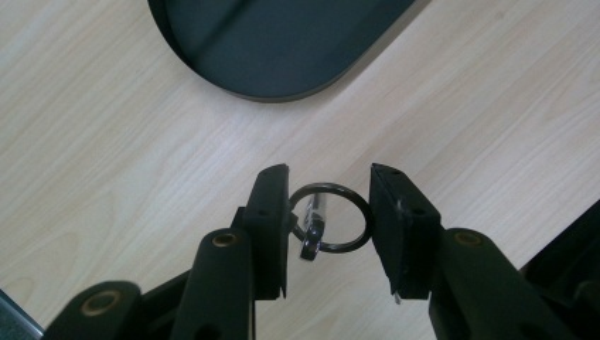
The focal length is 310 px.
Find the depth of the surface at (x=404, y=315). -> Close to 23.4cm.
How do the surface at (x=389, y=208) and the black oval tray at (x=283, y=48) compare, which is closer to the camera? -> The nearer one is the surface at (x=389, y=208).
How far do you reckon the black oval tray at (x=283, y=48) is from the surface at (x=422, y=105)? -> It comes to 10.7cm.
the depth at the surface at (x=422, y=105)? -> The camera is 22.0cm from the surface at (x=422, y=105).
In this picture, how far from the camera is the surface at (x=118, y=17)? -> Approximately 21.5cm.
